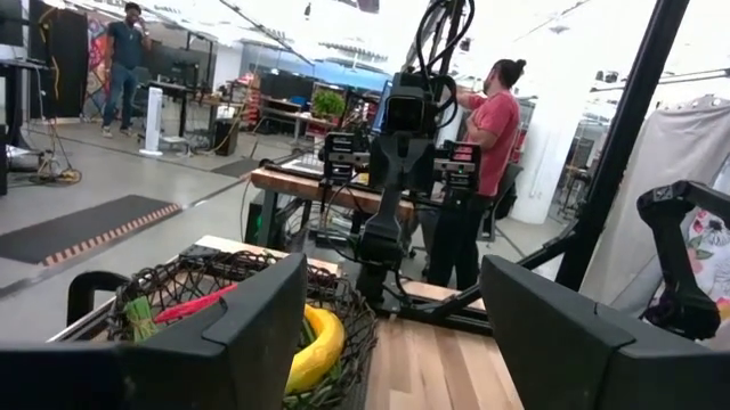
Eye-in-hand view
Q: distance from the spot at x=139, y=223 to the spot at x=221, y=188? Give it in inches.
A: Somewhere around 54.1 inches.
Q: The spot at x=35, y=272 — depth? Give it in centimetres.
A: It's 200.3 centimetres away.
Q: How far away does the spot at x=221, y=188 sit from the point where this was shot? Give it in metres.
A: Roughly 4.191 metres from the viewpoint.
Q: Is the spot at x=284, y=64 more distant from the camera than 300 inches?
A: no
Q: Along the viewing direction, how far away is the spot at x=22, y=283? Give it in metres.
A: Its depth is about 1.893 metres.
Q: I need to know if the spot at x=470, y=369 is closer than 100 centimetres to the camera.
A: yes
